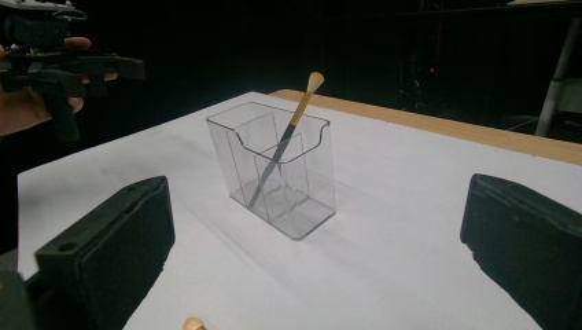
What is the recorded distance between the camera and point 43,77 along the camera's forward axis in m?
0.294

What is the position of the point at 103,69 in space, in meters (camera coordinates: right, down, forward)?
(-0.242, -0.124, 0.384)

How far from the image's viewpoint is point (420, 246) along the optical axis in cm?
26.1

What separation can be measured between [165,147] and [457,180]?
0.457m

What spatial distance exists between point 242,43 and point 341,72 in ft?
1.999

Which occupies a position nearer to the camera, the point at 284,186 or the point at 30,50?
the point at 284,186

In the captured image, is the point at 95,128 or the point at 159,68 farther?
the point at 159,68

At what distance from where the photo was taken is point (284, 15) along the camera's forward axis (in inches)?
59.78

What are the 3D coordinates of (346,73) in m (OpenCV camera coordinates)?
(0.322, -0.524, 1.712)

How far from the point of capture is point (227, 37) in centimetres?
131.8

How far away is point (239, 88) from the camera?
56.22 inches

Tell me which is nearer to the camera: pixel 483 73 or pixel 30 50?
pixel 30 50

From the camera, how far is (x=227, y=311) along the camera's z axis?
9.12 inches

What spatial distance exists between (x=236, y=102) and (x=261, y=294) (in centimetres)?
54.8

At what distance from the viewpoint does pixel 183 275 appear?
0.269m

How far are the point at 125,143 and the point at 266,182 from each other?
42.1cm

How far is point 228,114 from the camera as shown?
338mm

